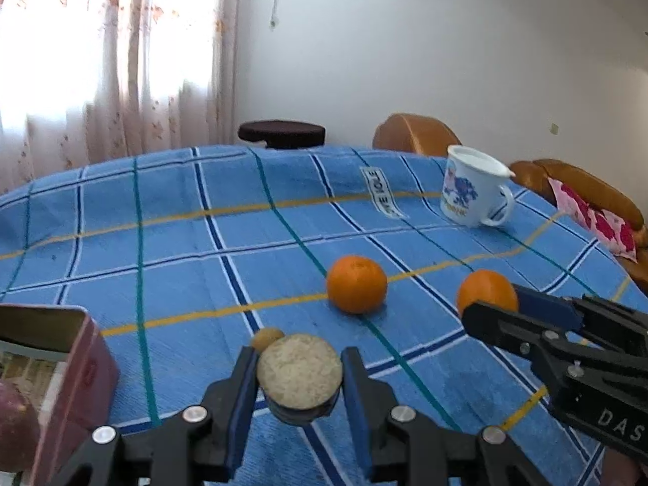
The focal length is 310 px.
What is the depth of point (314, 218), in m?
0.346
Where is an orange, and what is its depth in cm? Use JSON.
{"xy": [356, 281], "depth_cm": 21.5}
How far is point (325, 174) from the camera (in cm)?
38.2
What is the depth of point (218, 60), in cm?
174.4
